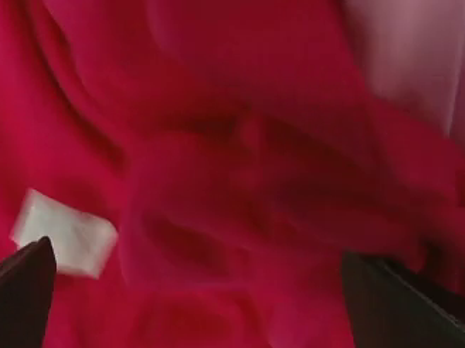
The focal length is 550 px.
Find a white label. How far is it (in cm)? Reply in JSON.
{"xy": [82, 238], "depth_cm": 27.0}
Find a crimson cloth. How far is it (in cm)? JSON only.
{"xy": [101, 87], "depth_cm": 19.8}
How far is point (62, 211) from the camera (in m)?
0.266
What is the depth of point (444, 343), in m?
0.089
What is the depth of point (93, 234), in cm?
26.8
